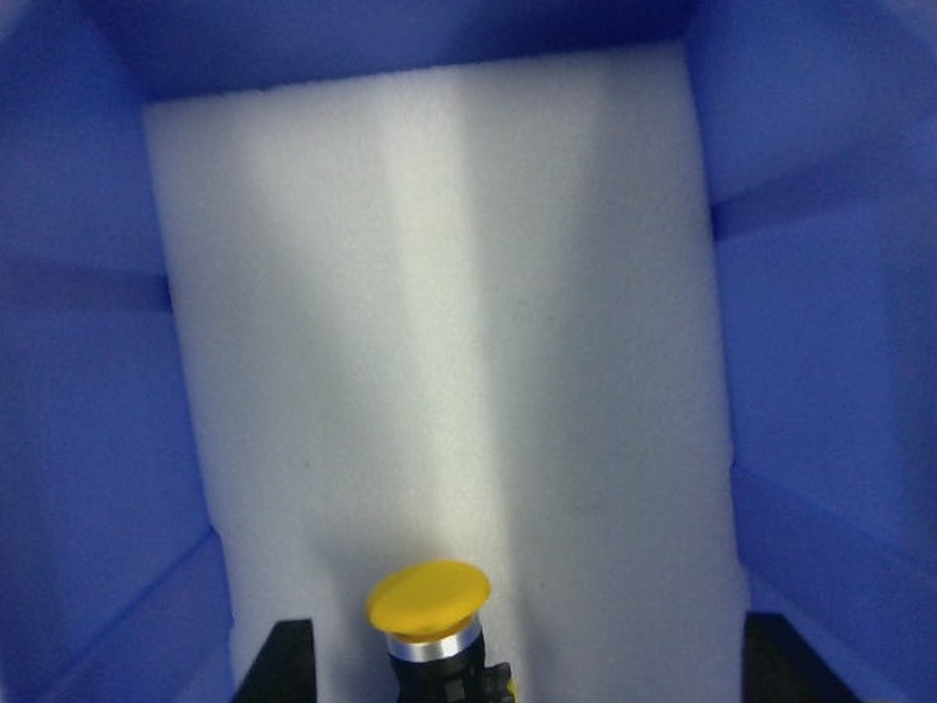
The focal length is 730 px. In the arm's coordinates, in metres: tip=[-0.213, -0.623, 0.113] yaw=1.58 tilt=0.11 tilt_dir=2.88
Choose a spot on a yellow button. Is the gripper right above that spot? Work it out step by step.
Yellow button: pixel (427, 602)
Where the gripper would land: (501, 549)
Error right in the image ≈ -0.024 m
Error up in the image ≈ -0.010 m
Image right, in the arm's axes = (cos(yaw), sin(yaw)) = (cos(1.58), sin(1.58)) = (-0.009, 1.000)
Image up, in the arm's axes = (-sin(yaw), cos(yaw)) = (-1.000, -0.009)
Move = error right * image right + error up * image up = -0.024 * (-0.009, 1.000) + (-0.010) * (-1.000, -0.009) = (0.010, -0.024) m
Target = tip + move = (-0.213, -0.623) + (0.010, -0.024) = (-0.203, -0.647) m
Length of the move = sqrt(0.010^2 + (-0.024)^2) = 0.026 m
Lined up (within 0.02 m)? 0.026 >= 0.02, so no
